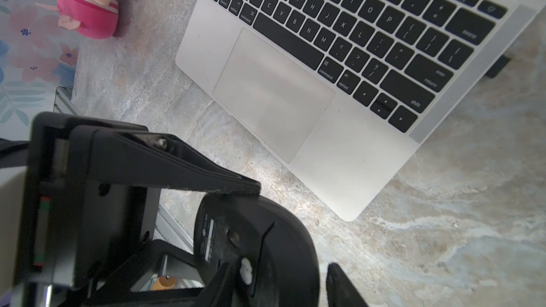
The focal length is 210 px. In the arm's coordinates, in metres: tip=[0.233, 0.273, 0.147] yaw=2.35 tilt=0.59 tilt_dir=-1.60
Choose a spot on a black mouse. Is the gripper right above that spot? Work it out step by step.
Black mouse: at (281, 244)
Spot straight below the gripper: (283, 274)
Gap right in the image ~ 0.003 m
Gap up in the image ~ 0.018 m
Image right, in the arm's axes = (cos(yaw), sin(yaw)) = (cos(2.35), sin(2.35)) = (-0.703, 0.711)
Image up, in the arm's axes = (-sin(yaw), cos(yaw)) = (-0.711, -0.703)
Move = gap right * image right + gap up * image up = 0.003 * (-0.703, 0.711) + 0.018 * (-0.711, -0.703) = (-0.015, -0.011) m
Goal = tip + move = (0.233, 0.273) + (-0.015, -0.011) = (0.218, 0.262) m
Length of the move = sqrt((-0.015)**2 + (-0.011)**2) = 0.019 m
Lined up (within 0.02 m)? 0.019 < 0.02, so yes
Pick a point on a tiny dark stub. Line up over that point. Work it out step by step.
Tiny dark stub: at (496, 66)
Spot straight below the gripper: (283, 274)
Gap right in the image ~ 0.120 m
Gap up in the image ~ 0.112 m
Image right, in the arm's axes = (cos(yaw), sin(yaw)) = (cos(2.35), sin(2.35)) = (-0.703, 0.711)
Image up, in the arm's axes = (-sin(yaw), cos(yaw)) = (-0.711, -0.703)
Move = gap right * image right + gap up * image up = 0.120 * (-0.703, 0.711) + 0.112 * (-0.711, -0.703) = (-0.164, 0.007) m
Goal = tip + move = (0.233, 0.273) + (-0.164, 0.007) = (0.069, 0.280) m
Length of the move = sqrt((-0.164)**2 + 0.007**2) = 0.164 m
Lined up before moving (within 0.02 m)? 0.164 >= 0.02, so no
